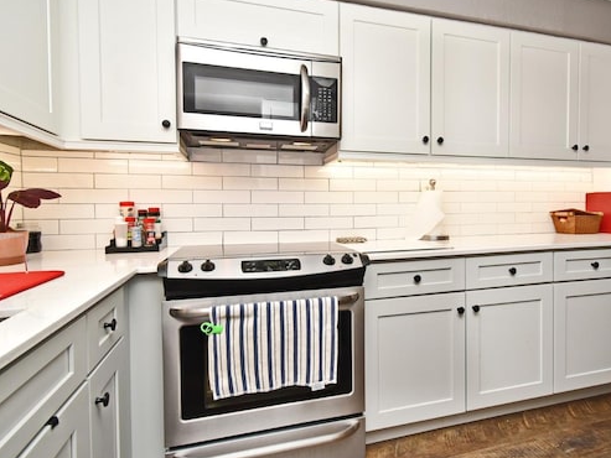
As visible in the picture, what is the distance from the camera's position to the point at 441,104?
6.69 feet

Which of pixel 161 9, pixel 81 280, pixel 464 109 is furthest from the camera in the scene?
pixel 464 109

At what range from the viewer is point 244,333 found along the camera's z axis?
58.9 inches

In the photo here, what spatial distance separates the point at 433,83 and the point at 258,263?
4.65ft

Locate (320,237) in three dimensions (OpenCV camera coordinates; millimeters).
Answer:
(98, 47, 2258)

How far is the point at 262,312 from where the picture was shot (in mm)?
1500

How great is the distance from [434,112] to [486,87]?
40cm

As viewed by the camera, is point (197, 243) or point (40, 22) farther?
point (197, 243)

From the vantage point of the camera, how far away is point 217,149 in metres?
2.12

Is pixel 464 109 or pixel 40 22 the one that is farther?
pixel 464 109

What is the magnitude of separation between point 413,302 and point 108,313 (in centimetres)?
128

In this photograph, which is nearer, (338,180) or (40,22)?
(40,22)

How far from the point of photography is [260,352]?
1511mm

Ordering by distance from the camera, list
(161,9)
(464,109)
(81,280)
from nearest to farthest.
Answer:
(81,280), (161,9), (464,109)

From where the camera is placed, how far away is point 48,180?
199cm

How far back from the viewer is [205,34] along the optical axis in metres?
1.76

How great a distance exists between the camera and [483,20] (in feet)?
6.70

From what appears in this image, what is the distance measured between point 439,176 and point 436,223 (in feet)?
1.32

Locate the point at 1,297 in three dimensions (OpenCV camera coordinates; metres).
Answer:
(-0.80, 0.18, 1.06)

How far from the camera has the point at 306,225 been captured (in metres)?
2.24

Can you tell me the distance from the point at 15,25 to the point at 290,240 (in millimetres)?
1483

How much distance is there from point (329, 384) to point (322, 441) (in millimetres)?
241

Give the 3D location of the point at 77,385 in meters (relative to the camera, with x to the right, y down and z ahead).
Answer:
(-0.61, 0.42, 1.06)
